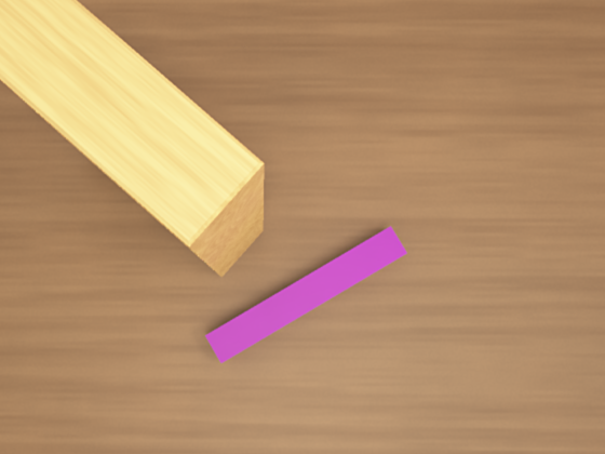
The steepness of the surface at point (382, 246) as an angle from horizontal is 0°.
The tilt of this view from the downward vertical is 7°.
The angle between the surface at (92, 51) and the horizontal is 0°.
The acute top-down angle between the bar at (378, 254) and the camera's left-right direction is 31°.
